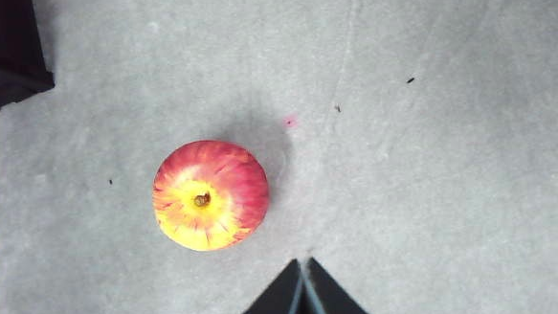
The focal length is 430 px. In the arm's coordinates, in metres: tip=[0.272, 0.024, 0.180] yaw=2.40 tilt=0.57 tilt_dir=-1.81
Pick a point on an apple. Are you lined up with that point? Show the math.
Apple: at (212, 183)
Where the gripper would land: (376, 253)
Error right in the picture ≈ -0.094 m
Error up in the picture ≈ 0.043 m
Picture right, in the arm's axes = (cos(yaw), sin(yaw)) = (cos(2.40), sin(2.40)) = (-0.737, 0.675)
Picture up, in the arm's axes = (-sin(yaw), cos(yaw)) = (-0.675, -0.737)
Move = error right * picture right + error up * picture up = -0.094 * (-0.737, 0.675) + 0.043 * (-0.675, -0.737) = (0.040, -0.095) m
Goal = tip + move = (0.272, 0.024) + (0.040, -0.095) = (0.312, -0.071) m
Length of the move = sqrt(0.040^2 + (-0.095)^2) = 0.103 m
Lined up (within 0.02 m)? 0.103 >= 0.02, so no
